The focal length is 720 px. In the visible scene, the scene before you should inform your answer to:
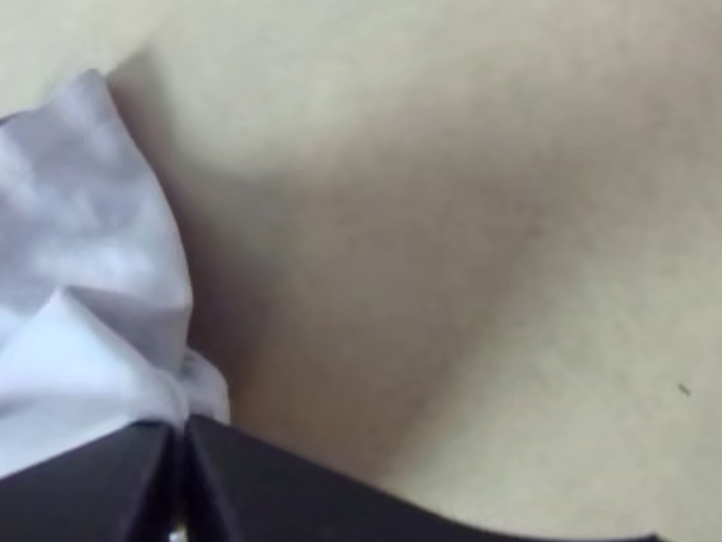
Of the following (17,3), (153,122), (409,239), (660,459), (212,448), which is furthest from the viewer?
(17,3)

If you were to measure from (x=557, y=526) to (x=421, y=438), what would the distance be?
4.1cm

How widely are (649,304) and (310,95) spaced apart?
0.103m

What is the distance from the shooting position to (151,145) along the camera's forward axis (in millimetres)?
205

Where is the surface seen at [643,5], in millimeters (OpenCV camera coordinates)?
(75, -64, 164)

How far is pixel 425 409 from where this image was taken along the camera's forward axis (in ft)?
0.570

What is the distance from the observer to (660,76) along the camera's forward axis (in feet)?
0.529

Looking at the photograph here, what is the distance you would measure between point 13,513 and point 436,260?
13.1 centimetres

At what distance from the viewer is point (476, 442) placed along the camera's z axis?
16.9cm

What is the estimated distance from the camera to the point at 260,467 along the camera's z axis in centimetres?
7.8

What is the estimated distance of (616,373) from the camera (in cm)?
16.0

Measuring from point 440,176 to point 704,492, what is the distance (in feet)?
0.331

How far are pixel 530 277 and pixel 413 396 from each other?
0.132 feet

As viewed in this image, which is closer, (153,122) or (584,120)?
(584,120)

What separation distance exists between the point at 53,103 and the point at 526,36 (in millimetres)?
131

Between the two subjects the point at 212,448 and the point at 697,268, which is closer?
the point at 212,448

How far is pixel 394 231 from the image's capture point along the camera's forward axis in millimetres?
180

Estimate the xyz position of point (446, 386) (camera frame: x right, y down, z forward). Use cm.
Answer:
(2.1, 2.8, 17.3)

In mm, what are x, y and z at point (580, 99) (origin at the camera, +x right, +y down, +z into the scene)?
(55, -40, 167)

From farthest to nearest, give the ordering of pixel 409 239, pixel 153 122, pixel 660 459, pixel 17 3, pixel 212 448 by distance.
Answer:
pixel 17 3
pixel 153 122
pixel 409 239
pixel 660 459
pixel 212 448

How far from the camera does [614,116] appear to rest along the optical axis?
0.541 feet

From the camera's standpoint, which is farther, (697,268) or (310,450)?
(310,450)

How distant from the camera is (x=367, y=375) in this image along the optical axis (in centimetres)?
17.9
